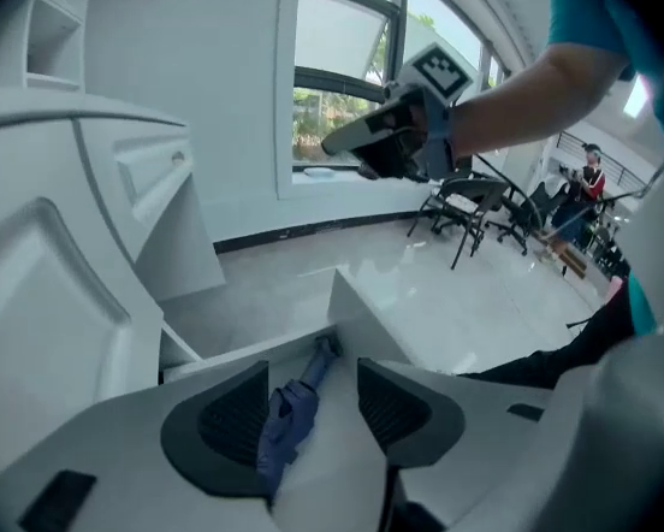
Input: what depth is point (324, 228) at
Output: 61.4 inches
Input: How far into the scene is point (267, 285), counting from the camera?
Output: 42.8 inches
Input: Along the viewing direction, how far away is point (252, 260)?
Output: 48.0 inches
